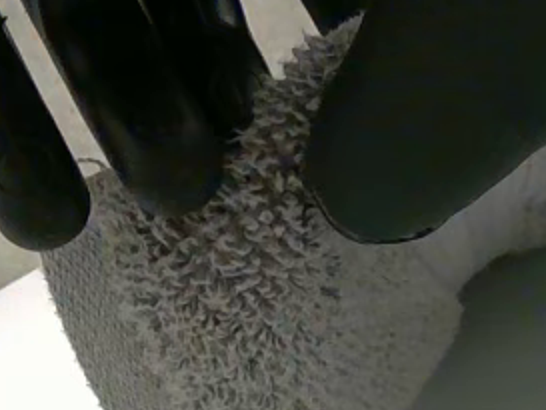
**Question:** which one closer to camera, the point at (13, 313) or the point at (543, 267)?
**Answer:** The point at (543, 267)

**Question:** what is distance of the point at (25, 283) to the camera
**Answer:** Approx. 64.4 centimetres

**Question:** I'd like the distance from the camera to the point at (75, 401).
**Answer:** Approx. 42.0 centimetres

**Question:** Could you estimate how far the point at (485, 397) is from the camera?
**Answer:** Approx. 27.1 centimetres

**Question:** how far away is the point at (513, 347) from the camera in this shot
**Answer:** Approx. 28.6 centimetres

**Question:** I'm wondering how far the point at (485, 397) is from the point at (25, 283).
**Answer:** Approx. 46.6 centimetres

